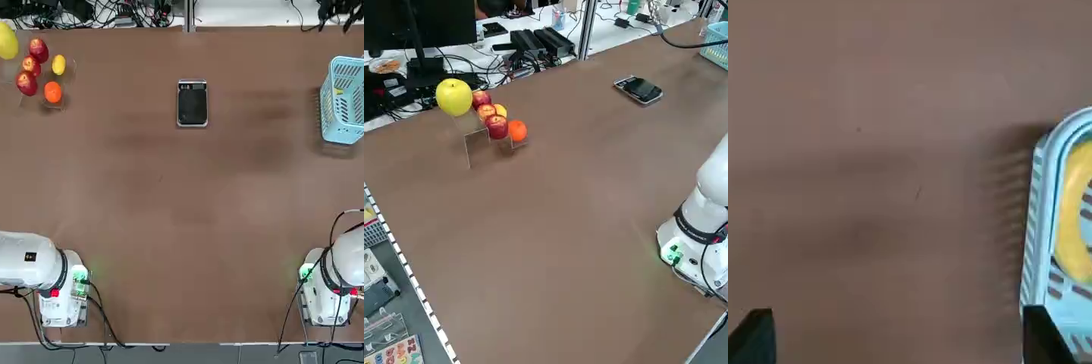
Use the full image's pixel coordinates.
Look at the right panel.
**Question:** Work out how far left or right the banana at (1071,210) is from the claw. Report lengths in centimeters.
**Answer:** 16.7cm right

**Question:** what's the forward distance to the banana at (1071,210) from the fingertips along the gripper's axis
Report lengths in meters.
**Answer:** 0.303m

